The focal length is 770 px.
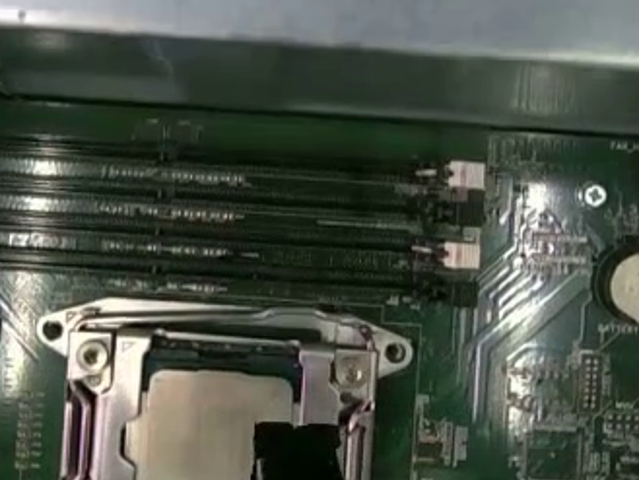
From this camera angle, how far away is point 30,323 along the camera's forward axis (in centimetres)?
20.8

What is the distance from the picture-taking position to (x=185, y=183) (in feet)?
0.682

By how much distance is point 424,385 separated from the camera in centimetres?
22.0

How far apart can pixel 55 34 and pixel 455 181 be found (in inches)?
5.83

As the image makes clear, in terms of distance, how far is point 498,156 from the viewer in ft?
0.715

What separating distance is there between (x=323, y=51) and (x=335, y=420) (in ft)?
0.518

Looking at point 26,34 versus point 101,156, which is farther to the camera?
point 101,156

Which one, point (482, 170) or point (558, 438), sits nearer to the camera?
point (482, 170)

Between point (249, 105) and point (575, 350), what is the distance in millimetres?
113

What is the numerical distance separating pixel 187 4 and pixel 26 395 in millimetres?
174

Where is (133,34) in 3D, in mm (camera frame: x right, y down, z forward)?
(-16, -17, 62)

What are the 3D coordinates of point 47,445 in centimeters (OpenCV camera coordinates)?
(-7.5, 5.6, 21.1)

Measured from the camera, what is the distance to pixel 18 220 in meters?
0.205

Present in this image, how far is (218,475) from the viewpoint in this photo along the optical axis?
0.686 ft

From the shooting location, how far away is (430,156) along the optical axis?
0.213m

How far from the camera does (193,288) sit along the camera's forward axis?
0.212 meters

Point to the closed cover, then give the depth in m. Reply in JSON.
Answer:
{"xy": [86, 414], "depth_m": 0.207}

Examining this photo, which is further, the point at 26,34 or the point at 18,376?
the point at 18,376
